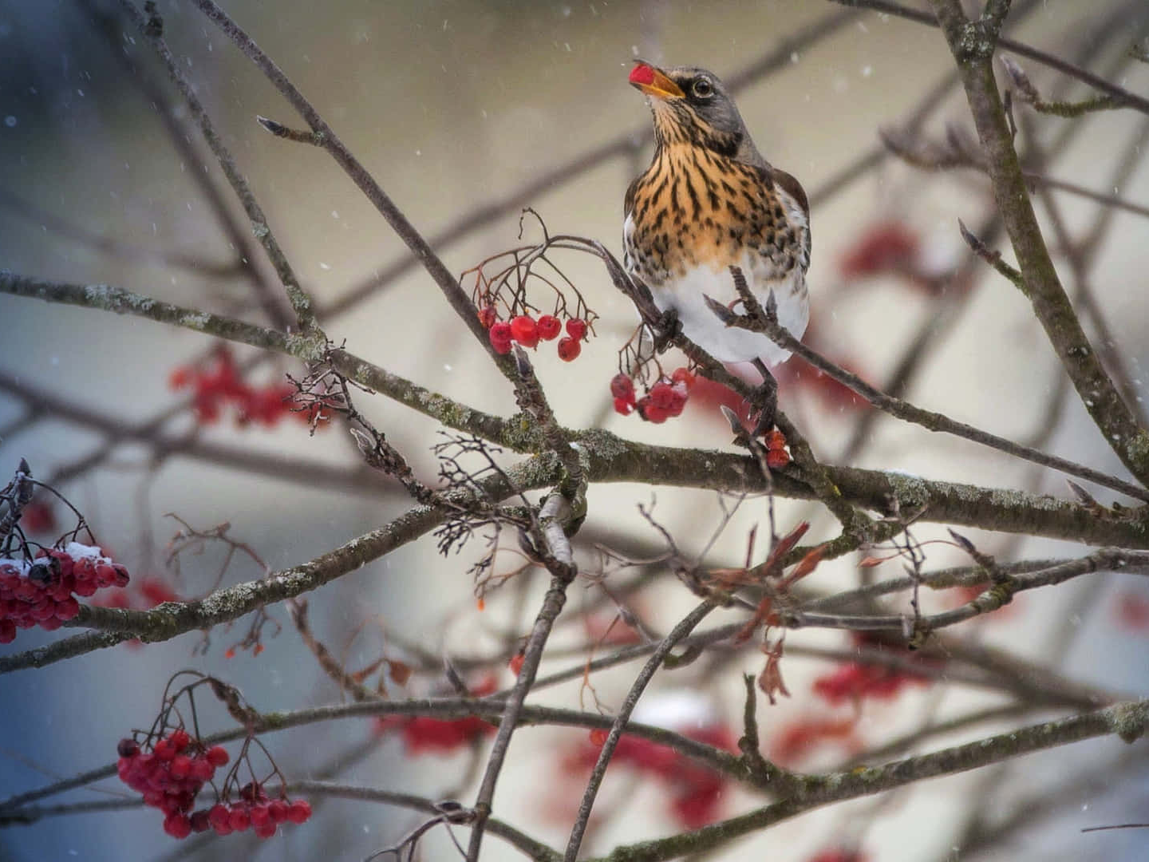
A gripper closing on the bird near (716, 218) needs an opening of about 8.1 cm.
The bird near (716, 218) appears at a camera distance of 56.5 cm.
